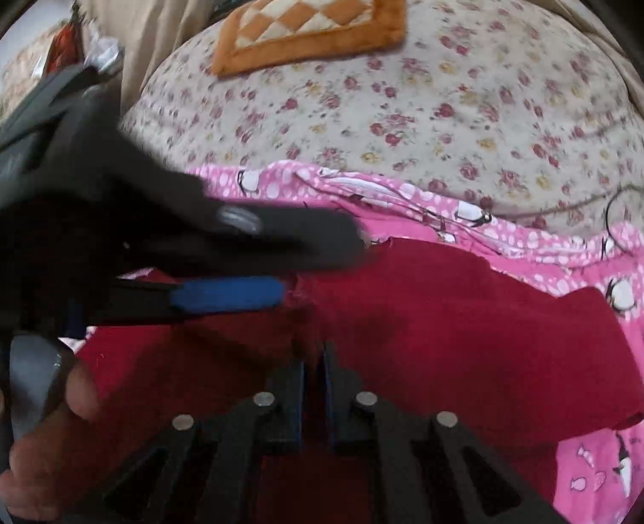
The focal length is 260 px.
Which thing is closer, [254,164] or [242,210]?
[242,210]

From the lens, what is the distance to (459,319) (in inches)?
6.47

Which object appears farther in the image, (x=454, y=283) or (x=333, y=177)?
(x=333, y=177)

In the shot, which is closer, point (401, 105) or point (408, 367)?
point (408, 367)

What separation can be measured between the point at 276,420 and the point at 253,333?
0.106 m

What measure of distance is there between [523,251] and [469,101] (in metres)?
0.230

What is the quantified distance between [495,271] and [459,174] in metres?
0.148

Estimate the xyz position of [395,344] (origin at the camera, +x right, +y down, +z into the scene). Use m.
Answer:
(0.046, 0.050, 0.150)

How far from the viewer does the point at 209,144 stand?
1.531 feet

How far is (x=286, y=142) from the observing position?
0.393m

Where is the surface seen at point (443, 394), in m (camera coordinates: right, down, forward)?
(0.064, 0.067, 0.111)

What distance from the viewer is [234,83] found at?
0.427 metres

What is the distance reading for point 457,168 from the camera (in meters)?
0.299

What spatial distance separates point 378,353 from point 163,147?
68.2 cm

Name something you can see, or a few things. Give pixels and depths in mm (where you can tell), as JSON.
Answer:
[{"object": "orange checked cushion", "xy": [312, 23]}, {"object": "pink blanket", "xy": [532, 249]}, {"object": "floral bedspread", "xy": [447, 109], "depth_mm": 309}]

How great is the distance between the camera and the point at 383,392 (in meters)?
0.118

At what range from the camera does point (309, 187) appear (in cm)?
35.4

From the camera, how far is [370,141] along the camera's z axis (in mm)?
345
